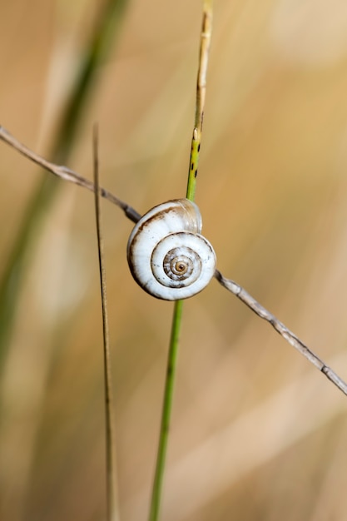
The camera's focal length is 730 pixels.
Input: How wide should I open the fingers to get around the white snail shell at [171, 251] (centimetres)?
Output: 1.2
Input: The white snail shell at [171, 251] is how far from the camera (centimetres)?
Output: 10.6
